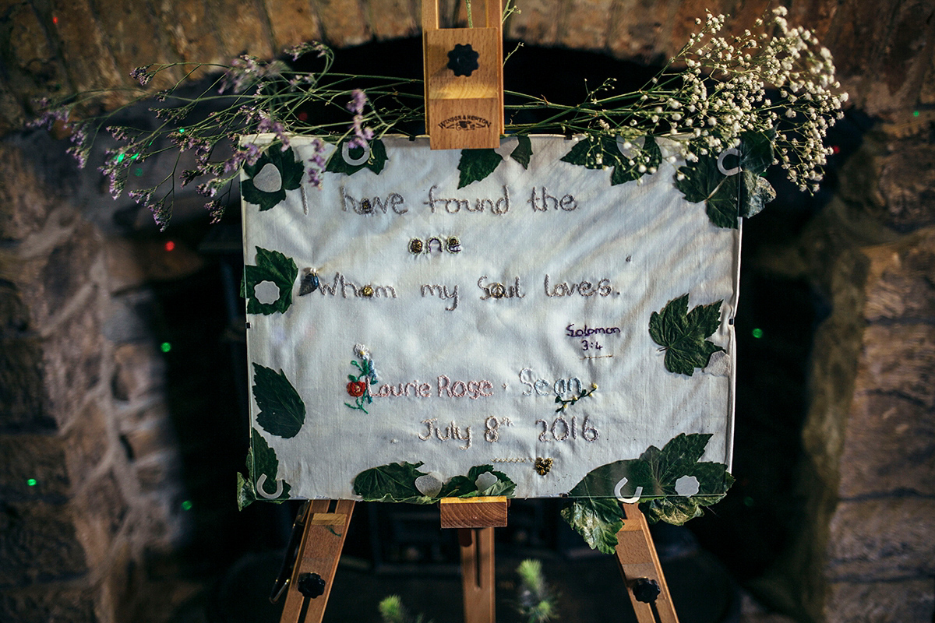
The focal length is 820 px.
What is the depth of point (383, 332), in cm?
83.8
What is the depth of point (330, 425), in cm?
85.1
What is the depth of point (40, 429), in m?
0.999
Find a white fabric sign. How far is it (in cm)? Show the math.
Pixel: (478, 315)
Edges: (251, 319), (733, 312)
Size in the image = sqrt((733 - 251)**2 + (319 - 312)**2) = 482 px
Physical size ~ 49.0 cm
Depth = focal length * physical size / size in the image = 820 * 49.0 / 482 = 83.4 cm
